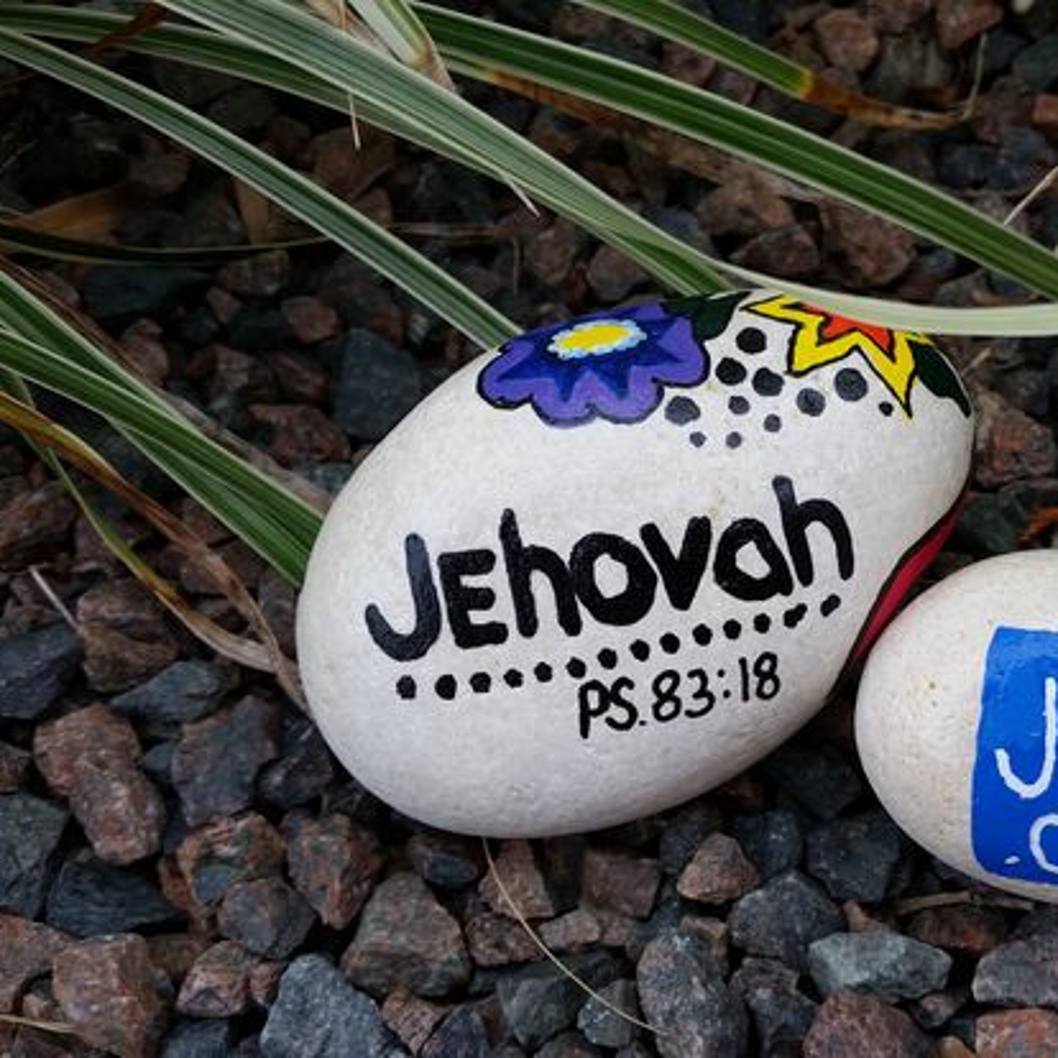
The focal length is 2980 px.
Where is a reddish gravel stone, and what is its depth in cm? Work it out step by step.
Position in the image: (103, 783)
Edges: (65, 716), (144, 857)
Size in pixels = √((144 - 65)² + (857 - 716)²) = 162 px
Real size ≈ 2.4 cm
Distance from the camera = focal length · real size / size in pixels = 2980 · 2.4 / 162 = 44.1 cm
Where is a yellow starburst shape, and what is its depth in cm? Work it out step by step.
Position in the image: (844, 343)
Edges: (750, 307), (916, 369)
Size in pixels = √((916 - 750)² + (369 - 307)²) = 177 px
Real size ≈ 2.6 cm
Distance from the camera = focal length · real size / size in pixels = 2980 · 2.6 / 177 = 43.8 cm
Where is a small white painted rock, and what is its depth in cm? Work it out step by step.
Position in the image: (624, 558)
Edges: (323, 732), (951, 374)
Size in pixels = √((951 - 323)² + (732 - 374)²) = 723 px
Real size ≈ 10.3 cm
Distance from the camera = focal length · real size / size in pixels = 2980 · 10.3 / 723 = 42.5 cm
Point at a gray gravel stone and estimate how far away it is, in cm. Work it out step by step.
Position in the image: (877, 964)
Edges: (808, 959), (949, 969)
Size in pixels = √((949 - 808)² + (969 - 959)²) = 141 px
Real size ≈ 2.0 cm
Distance from the camera = focal length · real size / size in pixels = 2980 · 2.0 / 141 = 42.3 cm
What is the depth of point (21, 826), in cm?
44.2
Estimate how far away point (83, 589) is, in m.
0.47
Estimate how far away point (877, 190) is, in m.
0.46
